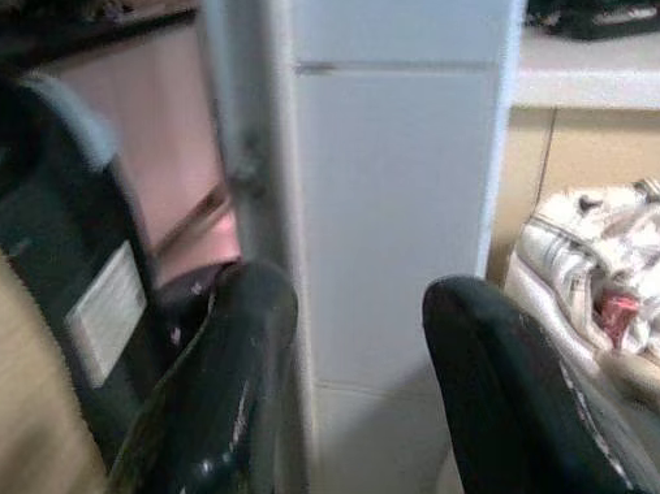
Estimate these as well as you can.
Question: Find a white pillar and give the pixel.
Answer: <397, 194>

Question: depth of the point at <568, 94>
Round it. Spell it out.
Answer: twenty inches

